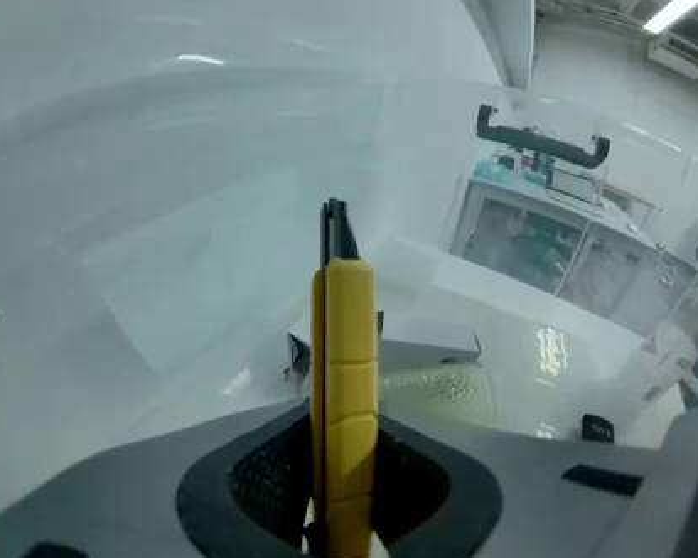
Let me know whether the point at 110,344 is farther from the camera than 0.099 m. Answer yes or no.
yes

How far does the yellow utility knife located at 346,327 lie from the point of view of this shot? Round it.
From the viewpoint of this photo, the yellow utility knife located at 346,327 is 0.07 m away.

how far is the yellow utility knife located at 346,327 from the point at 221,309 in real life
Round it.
The estimated distance from the yellow utility knife located at 346,327 to the point at 221,309 is 0.19 m.

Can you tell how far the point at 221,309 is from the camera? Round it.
The distance between the lens and the point at 221,309 is 0.22 m.

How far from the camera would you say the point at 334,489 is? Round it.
The estimated depth of the point at 334,489 from the camera is 0.06 m.

